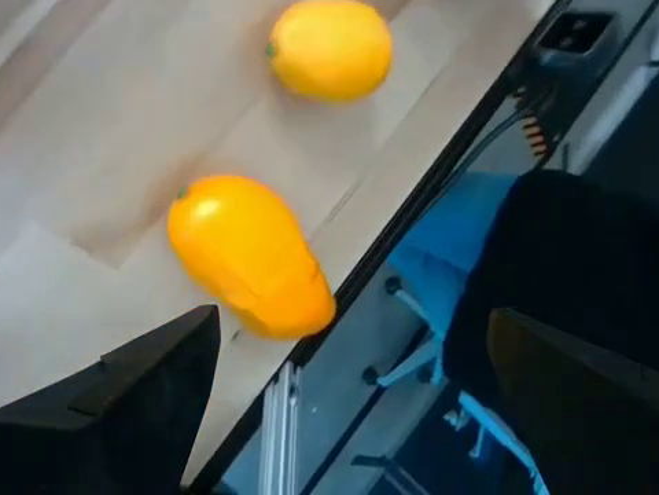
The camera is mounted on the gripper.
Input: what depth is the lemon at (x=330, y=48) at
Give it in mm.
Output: 200 mm
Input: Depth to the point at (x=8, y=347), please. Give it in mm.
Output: 202 mm
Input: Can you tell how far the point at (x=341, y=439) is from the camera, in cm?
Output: 185.8 cm
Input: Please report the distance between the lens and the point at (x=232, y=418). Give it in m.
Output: 0.306 m
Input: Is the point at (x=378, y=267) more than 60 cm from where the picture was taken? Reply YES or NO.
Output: NO
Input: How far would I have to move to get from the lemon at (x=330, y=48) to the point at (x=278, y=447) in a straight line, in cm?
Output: 23.6 cm
